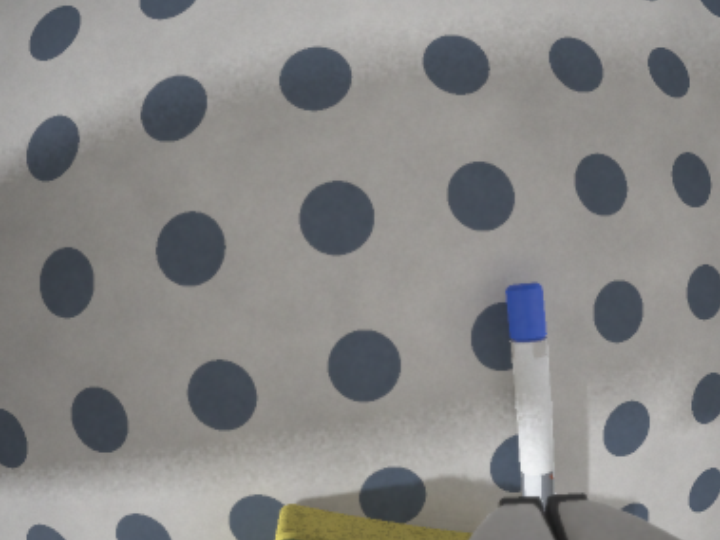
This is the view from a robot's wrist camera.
<question>Euclidean distance, fingertips → the pen, in centimetres?</question>
<answer>About 4.2 centimeters</answer>
<question>Before grasping point [399, 126], what lateral and vertical alignment move is needed, in centimetres?</question>
<answer>Left: 2.9 centimeters; up: 7.6 centimeters</answer>
<question>Give the end-effector-frame move to point [390, 261], all three parts. (Unit: centimetres)</question>
<answer>Left: 3.1 centimeters; up: 4.2 centimeters; forward: 4.5 centimeters</answer>
<question>Find the distance between point [107, 223] and the camera. (Unit: centimetres)</question>
<answer>About 9.8 centimeters</answer>
